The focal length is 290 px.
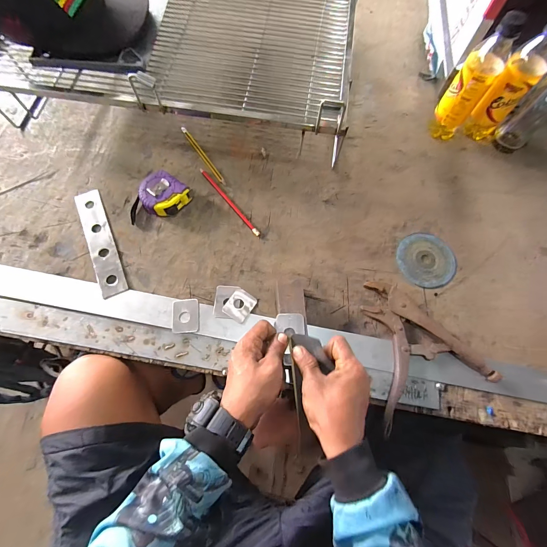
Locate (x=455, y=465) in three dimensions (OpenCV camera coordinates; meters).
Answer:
(0.261, 0.277, 0.414)

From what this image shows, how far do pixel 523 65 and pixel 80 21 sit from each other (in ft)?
2.259

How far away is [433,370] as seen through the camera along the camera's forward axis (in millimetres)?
414

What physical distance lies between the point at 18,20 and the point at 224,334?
54.3 cm

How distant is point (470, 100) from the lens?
0.483 m

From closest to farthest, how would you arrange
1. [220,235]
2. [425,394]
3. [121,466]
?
[121,466] → [425,394] → [220,235]

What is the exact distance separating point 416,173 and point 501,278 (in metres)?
0.230

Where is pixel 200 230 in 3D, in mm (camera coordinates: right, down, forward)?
(-123, -71, 490)

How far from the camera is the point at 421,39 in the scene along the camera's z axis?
65.6cm

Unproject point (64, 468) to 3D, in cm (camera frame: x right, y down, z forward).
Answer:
(-23.6, 22.0, 32.2)

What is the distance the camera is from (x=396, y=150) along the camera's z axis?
21.66 inches

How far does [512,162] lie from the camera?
55.8cm

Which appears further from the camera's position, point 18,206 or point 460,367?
point 18,206

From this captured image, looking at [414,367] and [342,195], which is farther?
[342,195]

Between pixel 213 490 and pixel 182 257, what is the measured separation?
1.048 feet

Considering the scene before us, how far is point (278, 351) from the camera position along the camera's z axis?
14.28 inches

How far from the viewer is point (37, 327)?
0.429 meters

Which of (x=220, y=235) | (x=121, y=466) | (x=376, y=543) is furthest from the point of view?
(x=220, y=235)

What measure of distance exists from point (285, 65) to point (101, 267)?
528 mm

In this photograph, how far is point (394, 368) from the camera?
415mm

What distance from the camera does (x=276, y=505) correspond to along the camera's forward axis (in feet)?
1.390

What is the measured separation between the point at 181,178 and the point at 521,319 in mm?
601
